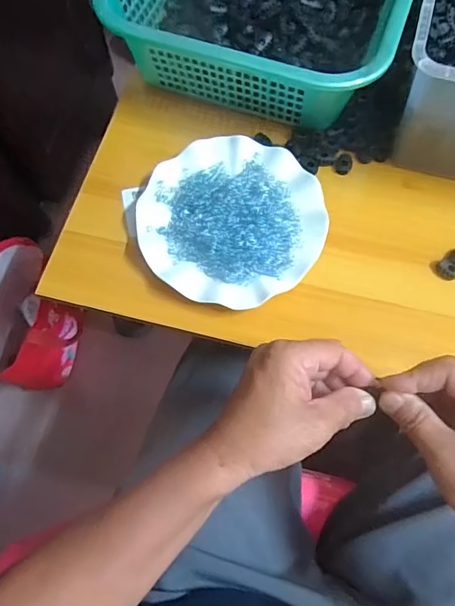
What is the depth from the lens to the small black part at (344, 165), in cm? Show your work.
Edge pixels: (343, 152), (343, 175)
Real span across the line of sight: about 2.5 cm
Span in the image = 175 - 152 = 23 px
Focal length: about 440 px
Depth = focal length * real span / span in the image = 440 * 2.5 / 23 = 47.8 cm
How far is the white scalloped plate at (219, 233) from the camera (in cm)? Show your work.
Edge pixels: (135, 222), (328, 222)
Real span across the line of sight: about 19.2 cm
Span in the image = 328 - 135 = 193 px
Depth = focal length * real span / span in the image = 440 * 19.2 / 193 = 43.8 cm
